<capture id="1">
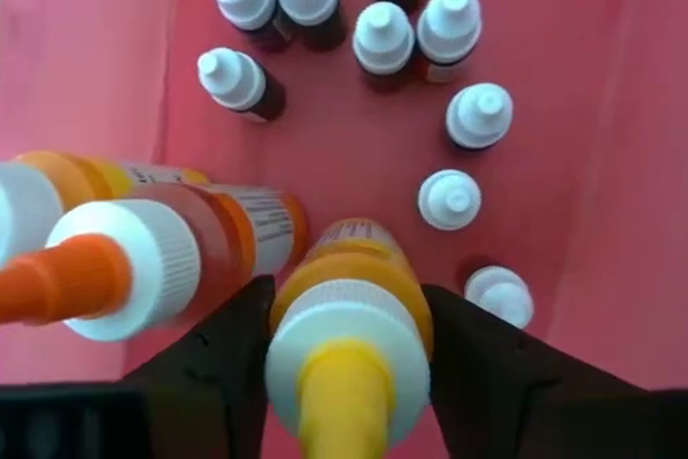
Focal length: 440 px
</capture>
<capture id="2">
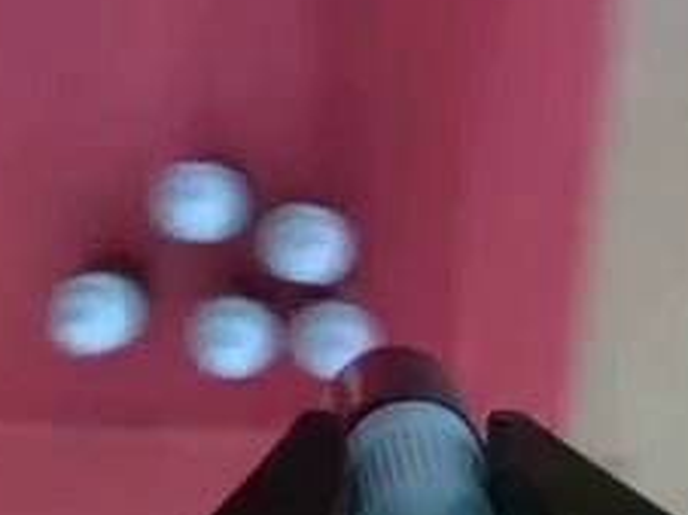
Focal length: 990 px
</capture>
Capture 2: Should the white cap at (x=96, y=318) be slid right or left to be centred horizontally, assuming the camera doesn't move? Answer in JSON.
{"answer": "right"}

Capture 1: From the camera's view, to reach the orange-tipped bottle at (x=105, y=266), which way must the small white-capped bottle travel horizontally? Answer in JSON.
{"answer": "left"}

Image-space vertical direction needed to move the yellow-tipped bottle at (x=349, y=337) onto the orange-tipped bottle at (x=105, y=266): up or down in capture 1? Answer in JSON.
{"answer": "up"}

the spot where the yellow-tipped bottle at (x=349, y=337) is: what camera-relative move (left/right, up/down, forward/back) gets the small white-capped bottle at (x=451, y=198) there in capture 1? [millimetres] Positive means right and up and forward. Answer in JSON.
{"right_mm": -34, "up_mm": -26, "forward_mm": -53}

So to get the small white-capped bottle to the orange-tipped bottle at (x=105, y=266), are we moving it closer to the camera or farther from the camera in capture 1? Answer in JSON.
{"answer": "closer"}

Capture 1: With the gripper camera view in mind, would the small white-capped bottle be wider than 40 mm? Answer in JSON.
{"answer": false}

